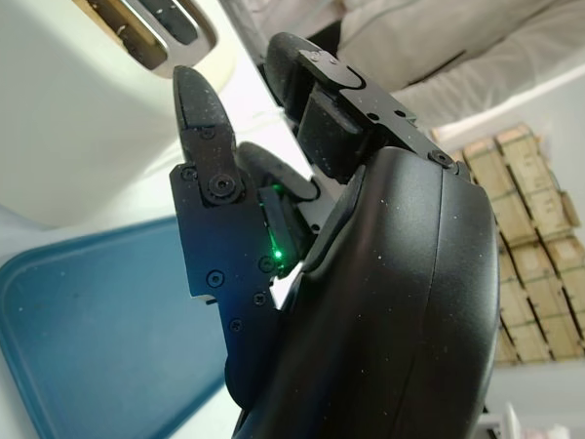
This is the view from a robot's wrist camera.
Quick one: depth of pixel (194, 121) in millimetres? Leave out the unit.
=> 84
Distance from camera to pixel (29, 74): does it exceed 220 mm?
=> No.
What is the range offset of pixel (58, 288) behind pixel (366, 99) in millimetres? Leave out the unit.
=> 104
